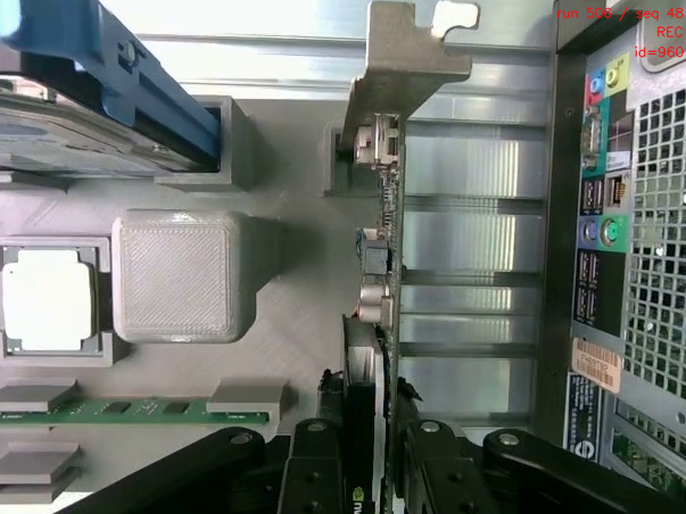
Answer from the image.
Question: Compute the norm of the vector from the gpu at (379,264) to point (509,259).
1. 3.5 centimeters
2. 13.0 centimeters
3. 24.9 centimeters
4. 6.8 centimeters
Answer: 2

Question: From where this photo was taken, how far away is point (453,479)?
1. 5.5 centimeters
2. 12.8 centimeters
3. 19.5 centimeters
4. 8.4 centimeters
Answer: 4

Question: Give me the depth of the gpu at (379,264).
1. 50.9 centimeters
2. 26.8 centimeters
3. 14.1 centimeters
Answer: 3

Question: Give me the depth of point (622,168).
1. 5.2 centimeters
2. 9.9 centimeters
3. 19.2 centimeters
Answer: 3

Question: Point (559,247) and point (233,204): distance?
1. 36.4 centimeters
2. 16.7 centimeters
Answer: 2

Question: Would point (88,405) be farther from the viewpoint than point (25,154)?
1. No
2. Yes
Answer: 2

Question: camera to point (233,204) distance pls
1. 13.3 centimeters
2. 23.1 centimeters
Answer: 2

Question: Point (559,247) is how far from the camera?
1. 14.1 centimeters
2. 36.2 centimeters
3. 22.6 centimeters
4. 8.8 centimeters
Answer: 3

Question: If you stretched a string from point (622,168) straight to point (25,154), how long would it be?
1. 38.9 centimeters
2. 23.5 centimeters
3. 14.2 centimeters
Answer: 2

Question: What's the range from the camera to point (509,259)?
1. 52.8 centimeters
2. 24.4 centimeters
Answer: 2

